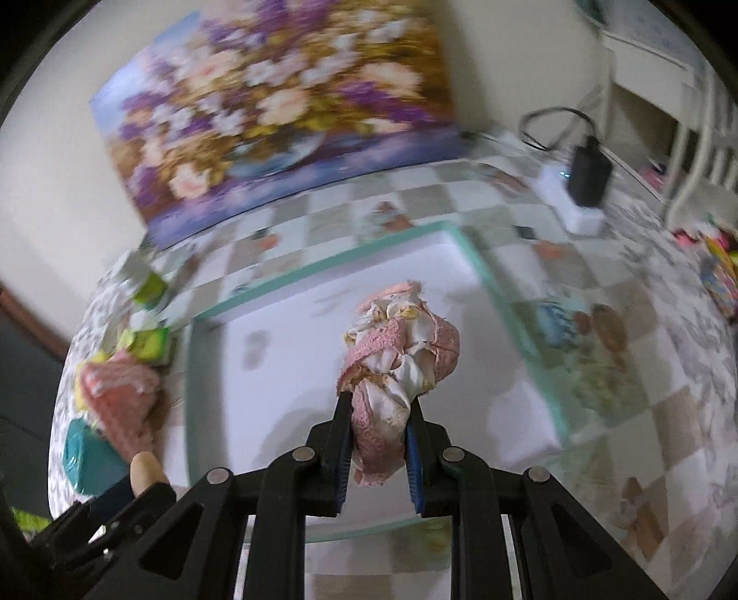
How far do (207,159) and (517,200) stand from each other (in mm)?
474

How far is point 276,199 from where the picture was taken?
0.42 metres

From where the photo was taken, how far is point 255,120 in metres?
0.32

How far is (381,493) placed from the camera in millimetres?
183

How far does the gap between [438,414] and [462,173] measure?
330 millimetres

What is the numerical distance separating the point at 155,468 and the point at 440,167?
0.47 m

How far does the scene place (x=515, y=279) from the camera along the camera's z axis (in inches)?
9.78

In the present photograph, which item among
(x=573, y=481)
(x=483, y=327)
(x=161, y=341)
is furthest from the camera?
(x=161, y=341)

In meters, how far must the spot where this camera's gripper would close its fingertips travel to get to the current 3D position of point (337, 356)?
0.12

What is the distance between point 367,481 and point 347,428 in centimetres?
3.7

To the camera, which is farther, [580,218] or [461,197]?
[461,197]

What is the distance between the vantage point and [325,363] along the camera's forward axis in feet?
0.81

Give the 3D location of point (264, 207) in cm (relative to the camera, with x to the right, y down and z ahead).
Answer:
(-18.2, -19.4, 41.7)

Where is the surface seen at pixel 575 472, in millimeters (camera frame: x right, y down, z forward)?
(156, 114, 156)

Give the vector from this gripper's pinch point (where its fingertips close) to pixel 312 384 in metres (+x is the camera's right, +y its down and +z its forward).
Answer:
(-0.055, 0.015, 0.110)

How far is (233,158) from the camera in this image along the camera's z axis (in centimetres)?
35.8

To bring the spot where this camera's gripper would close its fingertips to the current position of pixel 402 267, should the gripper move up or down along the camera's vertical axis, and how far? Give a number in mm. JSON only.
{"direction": "up", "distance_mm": 94}

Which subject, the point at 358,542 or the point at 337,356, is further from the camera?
the point at 337,356

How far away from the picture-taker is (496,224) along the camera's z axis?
0.29 m

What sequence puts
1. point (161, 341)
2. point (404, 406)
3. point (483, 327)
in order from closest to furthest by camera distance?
point (404, 406) < point (483, 327) < point (161, 341)

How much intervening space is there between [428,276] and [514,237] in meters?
0.11

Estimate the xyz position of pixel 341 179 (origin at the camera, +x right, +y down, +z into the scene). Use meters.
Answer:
(-0.052, -0.231, 0.405)

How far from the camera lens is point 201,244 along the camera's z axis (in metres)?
0.41

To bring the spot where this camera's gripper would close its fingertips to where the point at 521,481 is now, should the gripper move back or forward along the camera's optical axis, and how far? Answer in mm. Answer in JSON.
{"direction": "back", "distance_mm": 66}

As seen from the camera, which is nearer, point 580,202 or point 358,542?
point 358,542

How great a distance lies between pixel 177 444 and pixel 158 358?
0.365ft

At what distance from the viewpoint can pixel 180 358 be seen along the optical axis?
0.970ft
